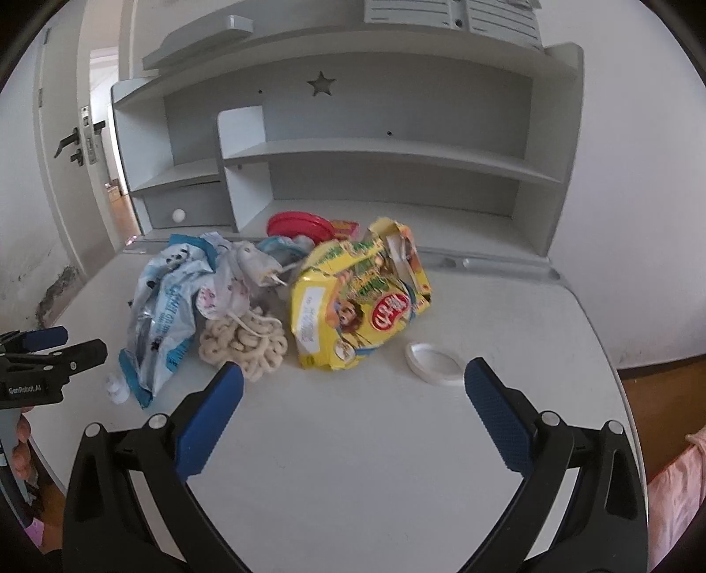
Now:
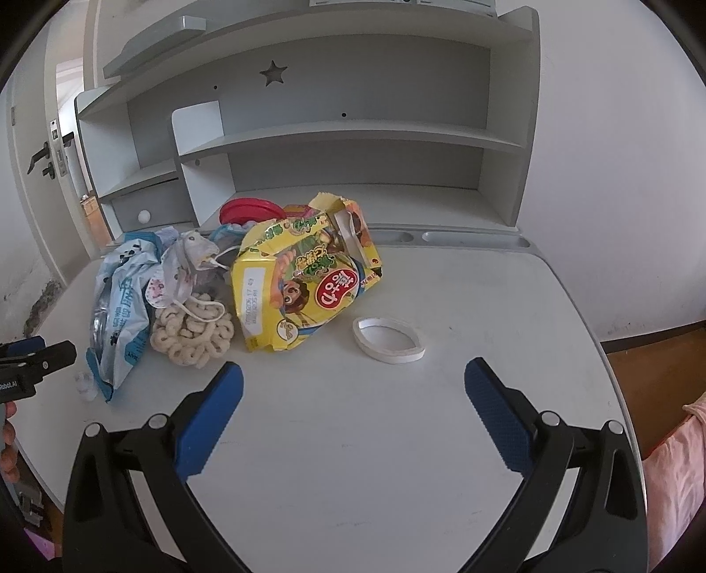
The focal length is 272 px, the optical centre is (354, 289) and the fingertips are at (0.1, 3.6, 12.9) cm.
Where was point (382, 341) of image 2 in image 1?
[433, 365]
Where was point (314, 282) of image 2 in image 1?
[368, 304]
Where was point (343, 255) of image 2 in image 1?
[394, 278]
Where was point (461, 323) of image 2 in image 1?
[501, 351]
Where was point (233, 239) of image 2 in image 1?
[288, 254]
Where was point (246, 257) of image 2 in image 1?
[308, 276]
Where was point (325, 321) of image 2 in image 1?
[380, 343]
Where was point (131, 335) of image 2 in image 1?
[175, 342]
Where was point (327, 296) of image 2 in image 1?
[381, 319]
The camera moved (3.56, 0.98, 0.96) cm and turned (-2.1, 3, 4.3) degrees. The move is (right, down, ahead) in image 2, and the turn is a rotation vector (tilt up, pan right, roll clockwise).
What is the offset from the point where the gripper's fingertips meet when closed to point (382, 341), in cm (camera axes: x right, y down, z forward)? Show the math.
In image 1: (433, 365)
Lens distortion: too large to triangulate
Depth ≈ 20.8 cm
Right of the camera = (x - centre x) * depth / focal length = (382 - 354) * 20.8 / 272 = 2.1 cm
Down from the camera = (y - centre y) * depth / focal length = (341 - 289) * 20.8 / 272 = 4.0 cm
Offset = (right, down, depth) - fingertips = (2.1, 4.0, 20.8) - (0.1, 3.6, 12.9) = (2.0, 0.4, 7.9) cm
Between the fingers? no
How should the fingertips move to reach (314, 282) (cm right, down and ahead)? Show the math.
In image 1: (368, 304)
Lens distortion: small
Without the rotation = (368, 304) rotated by (2.1, -3, -4.3) degrees = (354, 293)
Parallax in x = 354 - 314 = 40 px
Pixels from centre = 354 - 354 = 0 px
Depth = (focal length * move right - pixels from centre * move ahead) / parallax = (272 * 3.56 - 0 * 0.96) / 40 = (968.32 - 0) / 40 = 968.32 / 40 = 24.2 cm
Right of the camera = (x - centre x) * depth / focal length = (314 - 354) * 24.2 / 272 = -3.6 cm
Down from the camera = (y - centre y) * depth / focal length = (282 - 289) * 24.2 / 272 = -0.6 cm
Offset = (right, down, depth) - fingertips = (-3.6, -0.6, 24.2) - (0.1, 3.6, 12.9) = (-3.7, -4.2, 11.3) cm
Between the fingers? no
